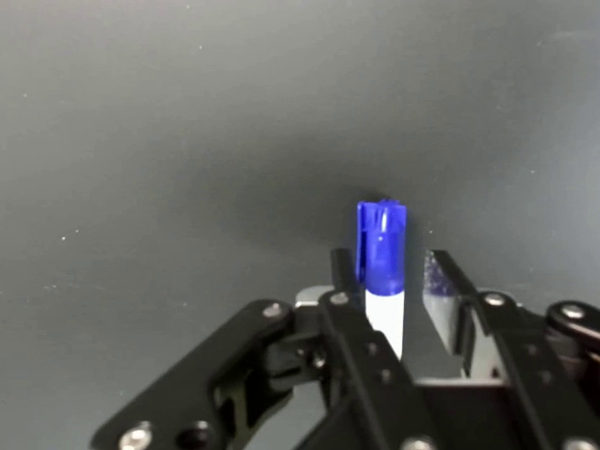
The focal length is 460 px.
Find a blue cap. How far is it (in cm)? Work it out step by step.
Location: (380, 216)
Edge pixels: (380, 295), (382, 200)
Span in pixels = √((382 − 380)² + (295 − 200)²) = 95 px
Actual span ≈ 3.9 cm
Distance = focal length × actual span ÷ span in pixels = 460 × 3.9 ÷ 95 = 18.9 cm
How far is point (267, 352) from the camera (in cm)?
11.2
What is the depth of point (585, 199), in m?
0.18
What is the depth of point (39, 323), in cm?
21.8
